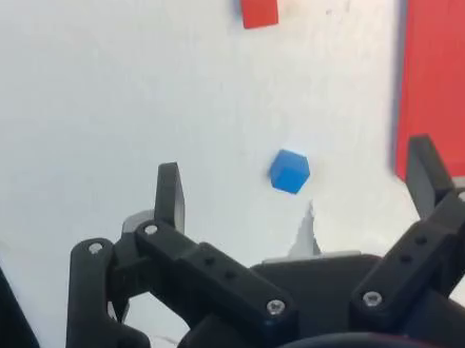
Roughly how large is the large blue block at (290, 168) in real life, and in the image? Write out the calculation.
Physical span: about 3.7 cm
Endpoints: (284, 189), (295, 154)
Apparent span = sqrt((295 - 284)^2 + (189 - 154)^2) = 37 px
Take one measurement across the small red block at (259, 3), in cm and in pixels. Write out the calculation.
Physical span: about 2.8 cm
Endpoints: (240, 5), (276, 2)
Apparent span = sqrt((276 - 240)^2 + (5 - 2)^2) = 36 px
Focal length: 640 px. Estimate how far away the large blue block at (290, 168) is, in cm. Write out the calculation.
Distance = focal length * physical span / apparent span = 640 * 3.7 / 37 = 64.0 cm
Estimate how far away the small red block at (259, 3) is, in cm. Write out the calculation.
Distance = focal length * physical span / apparent span = 640 * 2.8 / 36 = 49.8 cm
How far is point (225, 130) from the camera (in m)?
0.63
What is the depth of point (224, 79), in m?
0.59
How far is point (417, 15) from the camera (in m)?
0.54
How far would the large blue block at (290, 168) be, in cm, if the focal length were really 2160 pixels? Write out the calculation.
Distance = focal length * physical span / apparent span = 2160 * 3.7 / 37 = 216.0 cm
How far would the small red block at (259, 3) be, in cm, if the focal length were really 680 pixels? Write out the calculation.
Distance = focal length * physical span / apparent span = 680 * 2.8 / 36 = 52.9 cm
